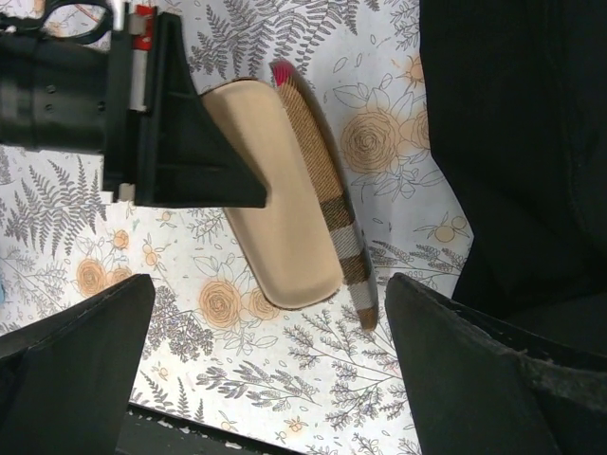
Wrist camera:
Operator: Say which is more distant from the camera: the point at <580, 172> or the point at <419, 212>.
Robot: point at <419, 212>
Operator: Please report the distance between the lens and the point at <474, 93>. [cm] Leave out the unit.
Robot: 24.9
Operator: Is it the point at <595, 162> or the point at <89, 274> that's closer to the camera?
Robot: point at <595, 162>
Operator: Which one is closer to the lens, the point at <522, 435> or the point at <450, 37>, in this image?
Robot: point at <522, 435>
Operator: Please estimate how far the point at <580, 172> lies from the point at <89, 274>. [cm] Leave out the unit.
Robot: 39.0
